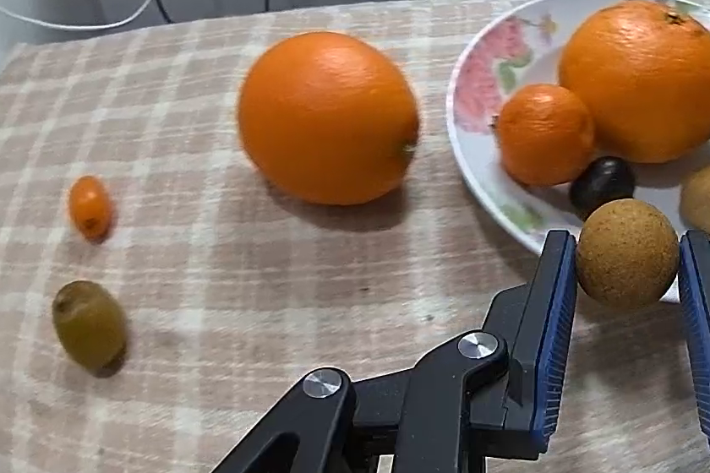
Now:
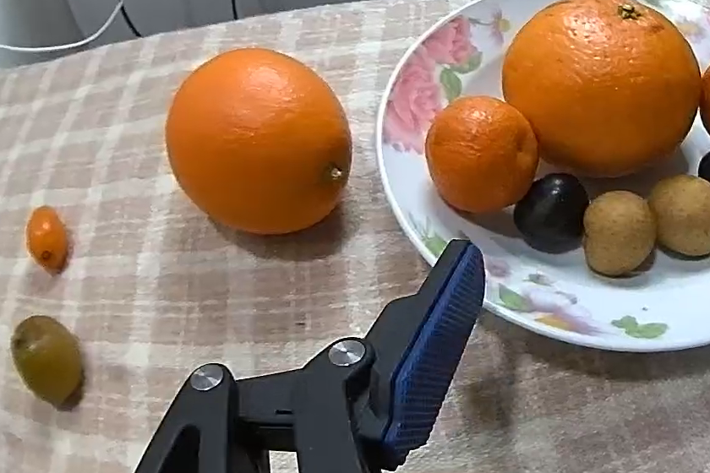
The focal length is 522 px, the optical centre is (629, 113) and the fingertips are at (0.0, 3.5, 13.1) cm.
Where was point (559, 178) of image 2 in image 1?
[611, 160]
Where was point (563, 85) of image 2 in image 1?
[621, 78]
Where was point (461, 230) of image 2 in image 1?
[529, 205]
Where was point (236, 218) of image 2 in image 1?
[308, 190]
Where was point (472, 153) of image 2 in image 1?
[544, 130]
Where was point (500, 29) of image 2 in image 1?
[548, 30]
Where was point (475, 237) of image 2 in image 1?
[542, 213]
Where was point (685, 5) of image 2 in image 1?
out of view
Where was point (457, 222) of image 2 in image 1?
[524, 197]
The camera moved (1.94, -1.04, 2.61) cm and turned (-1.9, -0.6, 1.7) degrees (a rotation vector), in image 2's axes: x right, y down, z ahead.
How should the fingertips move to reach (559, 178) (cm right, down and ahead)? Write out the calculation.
In image 1: (611, 160)
Lens distortion: small
Corrected for the turn = (611, 160) rotated by (1.9, 0.6, -1.7) degrees = (618, 143)
Parallax in x = 618 - 559 = 59 px
Pixels from centre = 618 - 629 = -11 px
Depth = (focal length * move right - pixels from centre * move ahead) / parallax = (522 * 1.94 - (-11) * 2.61) / 59 = (1012.68 - (-28.71)) / 59 = 1041.39 / 59 = 17.7 cm
Right of the camera = (x - centre x) * depth / focal length = (559 - 629) * 17.7 / 522 = -2.4 cm
Down from the camera = (y - centre y) * depth / focal length = (178 - 113) * 17.7 / 522 = 2.2 cm
Offset = (right, down, depth) - fingertips = (-2.4, 2.2, 17.7) - (0.0, 3.5, 13.1) = (-2.4, -1.3, 4.6) cm
Between the fingers? no
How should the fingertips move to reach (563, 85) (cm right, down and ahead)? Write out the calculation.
In image 1: (621, 78)
Lens distortion: small
Corrected for the turn = (621, 78) rotated by (1.9, 0.6, -1.7) degrees = (625, 61)
Parallax in x = 625 - 563 = 62 px
Pixels from centre = 625 - 629 = -4 px
Depth = (focal length * move right - pixels from centre * move ahead) / parallax = (522 * 1.94 - (-4) * 2.61) / 62 = (1012.68 - (-10.44)) / 62 = 1023.12 / 62 = 16.5 cm
Right of the camera = (x - centre x) * depth / focal length = (563 - 629) * 16.5 / 522 = -2.1 cm
Down from the camera = (y - centre y) * depth / focal length = (85 - 113) * 16.5 / 522 = -0.9 cm
Offset = (right, down, depth) - fingertips = (-2.1, -0.9, 16.5) - (0.0, 3.5, 13.1) = (-2.1, -4.4, 3.4) cm
Between the fingers? no
